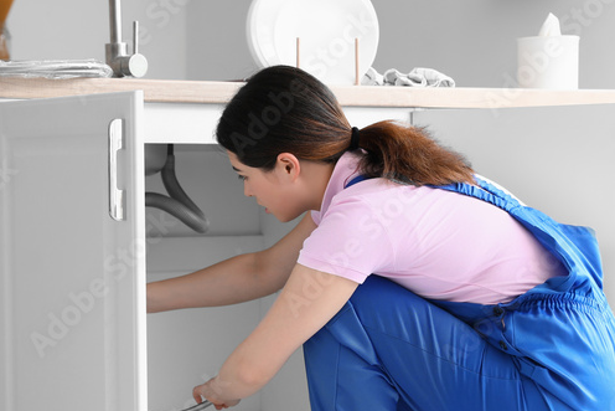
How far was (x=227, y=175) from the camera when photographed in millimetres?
2708

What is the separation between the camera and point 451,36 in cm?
429

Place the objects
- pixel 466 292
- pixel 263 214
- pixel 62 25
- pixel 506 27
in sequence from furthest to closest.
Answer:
pixel 62 25, pixel 506 27, pixel 263 214, pixel 466 292

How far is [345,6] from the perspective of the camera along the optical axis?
2.64 m

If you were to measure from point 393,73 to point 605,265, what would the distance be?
555mm

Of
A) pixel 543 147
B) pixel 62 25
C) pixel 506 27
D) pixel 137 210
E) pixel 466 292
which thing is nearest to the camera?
pixel 137 210

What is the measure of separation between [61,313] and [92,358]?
10cm

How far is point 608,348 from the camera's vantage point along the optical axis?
2.00m

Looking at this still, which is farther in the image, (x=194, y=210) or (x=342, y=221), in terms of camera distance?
(x=194, y=210)

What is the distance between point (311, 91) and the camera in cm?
192

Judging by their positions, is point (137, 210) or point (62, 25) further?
point (62, 25)

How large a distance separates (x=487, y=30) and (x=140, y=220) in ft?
8.81

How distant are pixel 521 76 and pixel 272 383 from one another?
84cm

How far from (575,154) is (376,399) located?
0.62 meters

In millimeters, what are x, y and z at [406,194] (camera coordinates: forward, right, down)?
(1878, 143, -16)

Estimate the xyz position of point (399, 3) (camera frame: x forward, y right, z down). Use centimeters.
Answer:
(450, 32, -70)

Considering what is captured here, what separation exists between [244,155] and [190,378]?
0.88m

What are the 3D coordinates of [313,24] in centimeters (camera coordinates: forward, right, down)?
(261, 1, -36)

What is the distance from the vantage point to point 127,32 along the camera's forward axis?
5.23 meters

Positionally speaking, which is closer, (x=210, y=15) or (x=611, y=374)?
(x=611, y=374)

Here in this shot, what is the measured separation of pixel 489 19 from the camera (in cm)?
415

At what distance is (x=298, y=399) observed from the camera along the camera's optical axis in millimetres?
2677

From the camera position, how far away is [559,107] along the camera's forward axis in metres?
2.30
